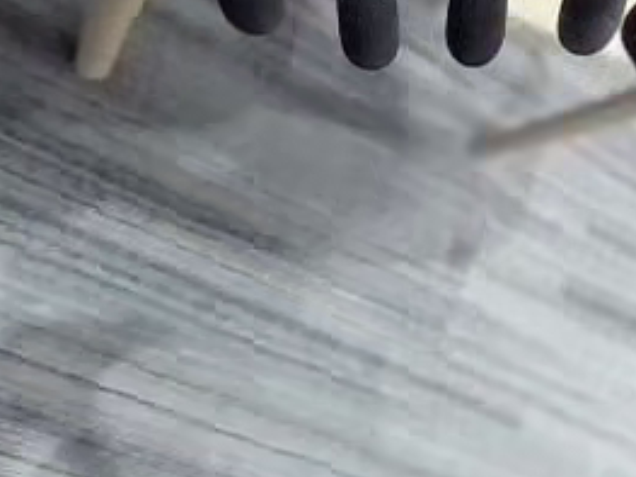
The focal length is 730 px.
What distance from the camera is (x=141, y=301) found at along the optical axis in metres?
0.58

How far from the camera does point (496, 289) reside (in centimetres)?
64.2

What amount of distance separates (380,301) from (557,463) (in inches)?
9.02

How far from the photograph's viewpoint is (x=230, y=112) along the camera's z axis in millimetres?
589

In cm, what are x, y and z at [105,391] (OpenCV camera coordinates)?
(-14.0, 10.3, 58.0)

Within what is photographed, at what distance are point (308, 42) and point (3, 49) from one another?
205mm

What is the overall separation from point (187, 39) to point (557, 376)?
0.43 metres

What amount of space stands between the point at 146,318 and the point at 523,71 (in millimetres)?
373

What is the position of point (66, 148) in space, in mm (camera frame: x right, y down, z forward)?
(-169, -65, 567)

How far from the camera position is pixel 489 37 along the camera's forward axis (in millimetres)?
149

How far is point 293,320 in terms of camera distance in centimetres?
60.2

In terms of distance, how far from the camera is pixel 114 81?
572 millimetres

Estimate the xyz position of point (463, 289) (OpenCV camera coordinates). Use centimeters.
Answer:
(12.5, 4.5, 63.5)

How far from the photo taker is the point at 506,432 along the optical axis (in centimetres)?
64.7

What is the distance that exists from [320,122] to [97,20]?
17.4 centimetres

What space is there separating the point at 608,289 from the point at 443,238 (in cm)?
18.0

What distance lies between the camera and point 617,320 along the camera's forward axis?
2.204ft

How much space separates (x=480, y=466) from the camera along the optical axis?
2.107 ft
